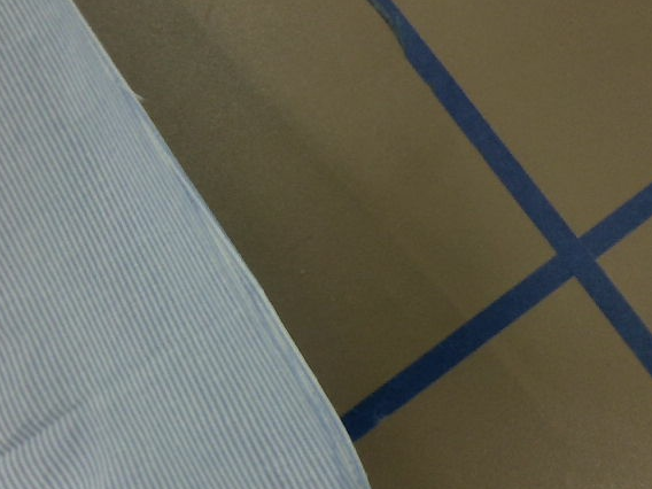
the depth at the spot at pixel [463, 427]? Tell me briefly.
7.6 in or so.
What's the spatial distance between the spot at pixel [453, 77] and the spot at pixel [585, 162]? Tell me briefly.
That's roughly 2.4 in.
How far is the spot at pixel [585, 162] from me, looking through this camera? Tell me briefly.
It's roughly 8.2 in from the lens.
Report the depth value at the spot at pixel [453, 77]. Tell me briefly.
I'd say 8.3 in.
